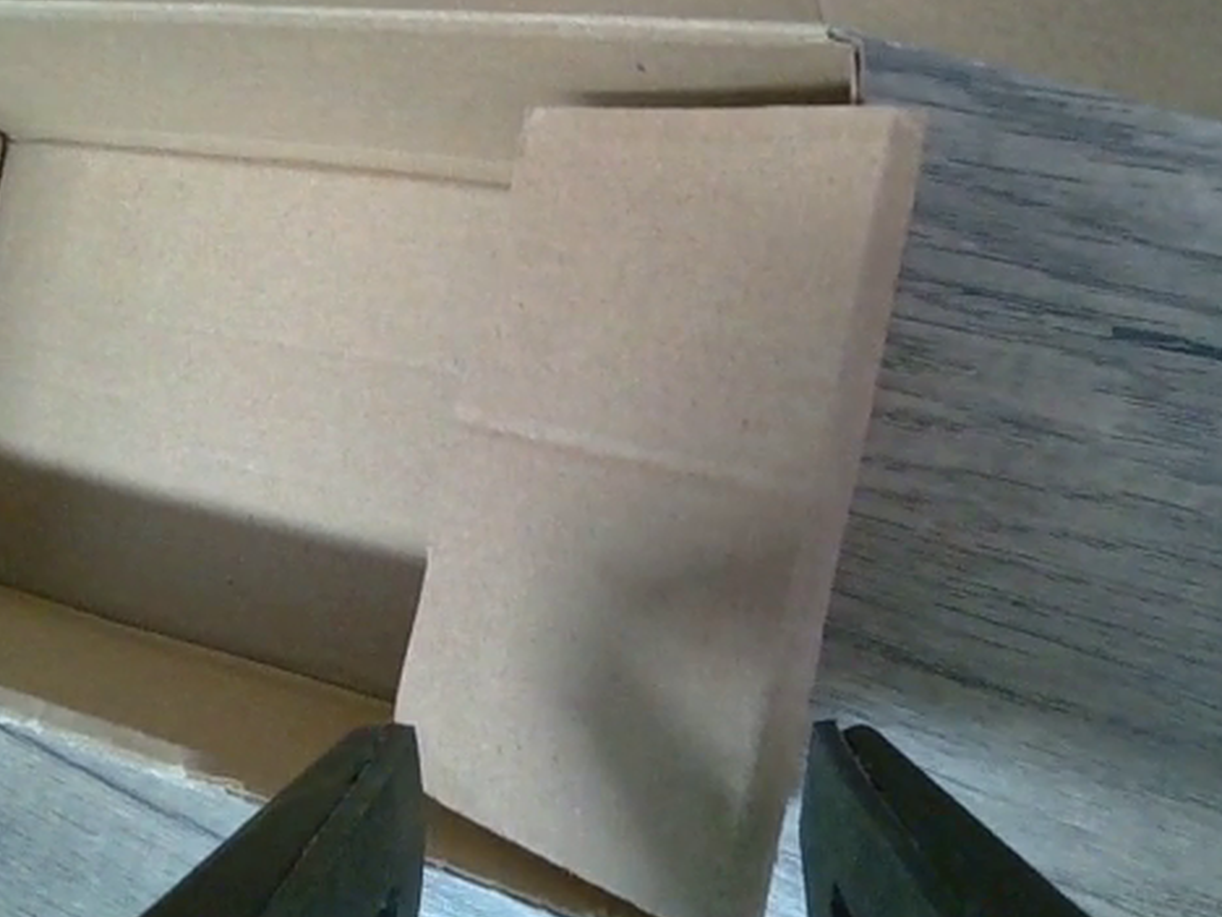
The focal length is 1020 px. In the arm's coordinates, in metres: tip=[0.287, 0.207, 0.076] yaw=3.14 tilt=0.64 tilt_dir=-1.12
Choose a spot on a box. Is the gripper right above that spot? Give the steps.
Box: at (126, 455)
Spot straight below the gripper: (654, 756)
Error right in the image ≈ -0.118 m
Error up in the image ≈ 0.040 m
Image right, in the arm's axes = (cos(yaw), sin(yaw)) = (cos(3.14), sin(3.14)) = (-1.000, 0.002)
Image up, in the arm's axes = (-sin(yaw), cos(yaw)) = (-0.002, -1.000)
Move = error right × image right + error up × image up = -0.118 × (-1.000, 0.002) + 0.040 × (-0.002, -1.000) = (0.118, -0.040) m
New position = tip + move = (0.287, 0.207) + (0.118, -0.040) = (0.405, 0.167) m
Length of the move = √(0.118² + (-0.040)²) = 0.125 m
Lined up (within 0.02 m)? 0.125 ≥ 0.02, so no
